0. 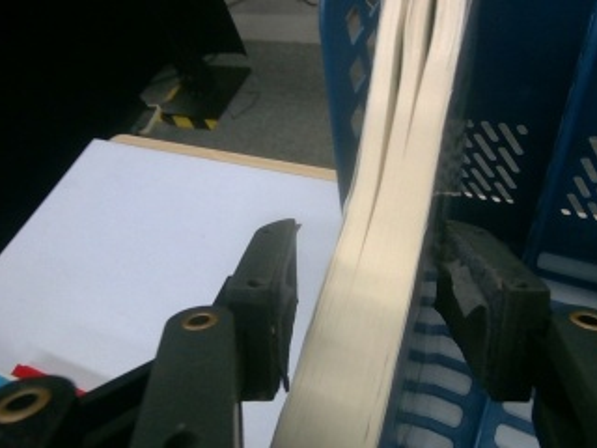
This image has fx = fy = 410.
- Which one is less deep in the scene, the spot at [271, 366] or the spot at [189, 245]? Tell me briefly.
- the spot at [271, 366]
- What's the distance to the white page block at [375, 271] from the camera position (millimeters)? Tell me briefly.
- Approximately 82mm.
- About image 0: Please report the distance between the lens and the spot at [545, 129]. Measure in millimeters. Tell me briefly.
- 232mm or so.
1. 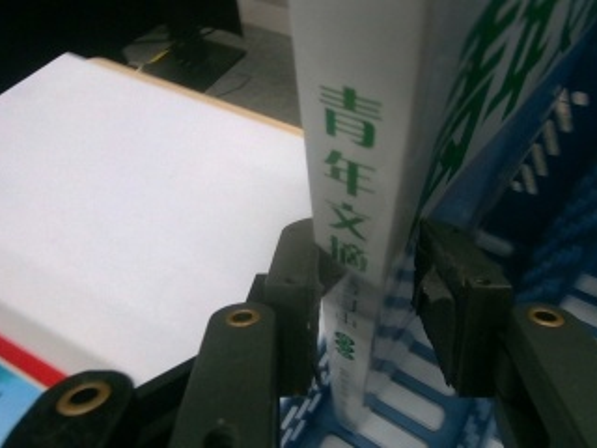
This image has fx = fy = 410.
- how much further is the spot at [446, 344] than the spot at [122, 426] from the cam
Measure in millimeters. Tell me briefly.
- Around 25mm, I think.
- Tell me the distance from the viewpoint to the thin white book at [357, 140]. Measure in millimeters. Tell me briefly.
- Close to 64mm.
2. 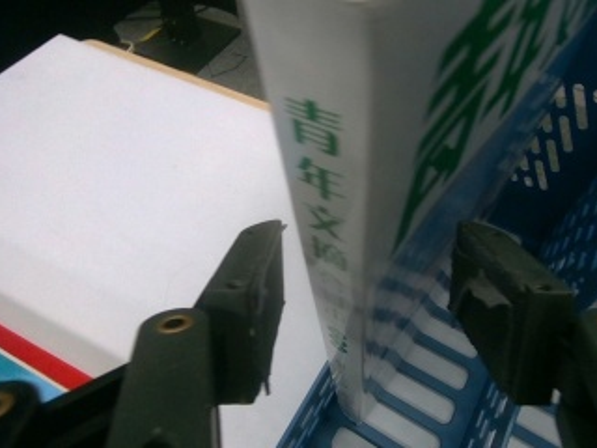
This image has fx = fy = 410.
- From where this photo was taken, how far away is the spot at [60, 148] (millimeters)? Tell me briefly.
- Around 418mm.
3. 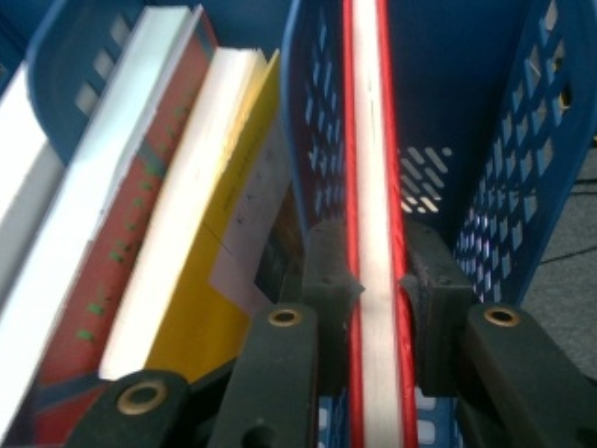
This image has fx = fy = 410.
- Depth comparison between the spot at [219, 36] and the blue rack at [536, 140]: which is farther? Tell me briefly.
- The spot at [219, 36].
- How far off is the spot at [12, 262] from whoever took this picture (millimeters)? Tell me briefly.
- Approximately 131mm.
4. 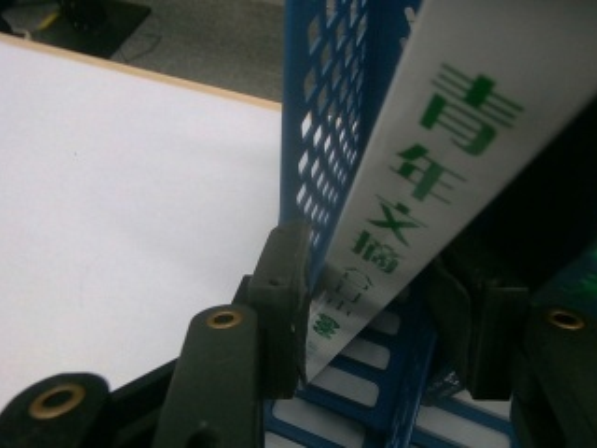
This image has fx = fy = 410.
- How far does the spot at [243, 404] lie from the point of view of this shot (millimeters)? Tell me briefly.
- 52mm, roughly.
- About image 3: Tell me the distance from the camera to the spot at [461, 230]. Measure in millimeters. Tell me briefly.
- Looks like 297mm.
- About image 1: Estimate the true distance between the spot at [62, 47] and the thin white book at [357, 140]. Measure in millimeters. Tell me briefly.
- ~1614mm
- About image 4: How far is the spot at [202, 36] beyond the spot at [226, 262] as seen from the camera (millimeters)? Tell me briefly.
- 1168mm farther.
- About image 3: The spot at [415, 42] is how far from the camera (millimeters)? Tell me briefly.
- 185mm.
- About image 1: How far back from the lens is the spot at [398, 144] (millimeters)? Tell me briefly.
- Roughly 61mm.
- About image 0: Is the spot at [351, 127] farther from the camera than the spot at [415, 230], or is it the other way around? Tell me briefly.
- The spot at [351, 127], I'd say.
